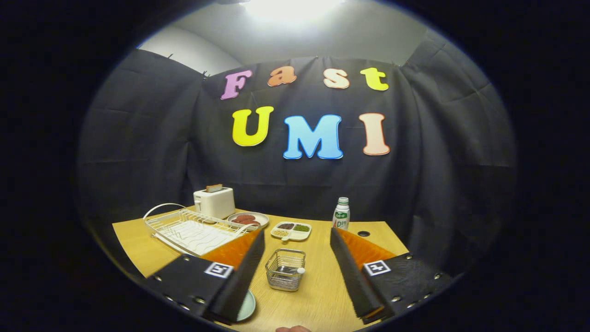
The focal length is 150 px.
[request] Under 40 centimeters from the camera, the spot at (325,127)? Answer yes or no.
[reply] No.
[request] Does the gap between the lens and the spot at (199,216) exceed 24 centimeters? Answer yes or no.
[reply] Yes.
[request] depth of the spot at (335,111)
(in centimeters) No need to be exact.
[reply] Its depth is about 83 centimeters.
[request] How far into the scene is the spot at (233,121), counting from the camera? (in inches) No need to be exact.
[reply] Estimated at 36 inches.
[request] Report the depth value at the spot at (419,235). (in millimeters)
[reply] About 569 millimeters from the camera.
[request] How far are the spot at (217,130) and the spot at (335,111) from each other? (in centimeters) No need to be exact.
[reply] It's about 82 centimeters.
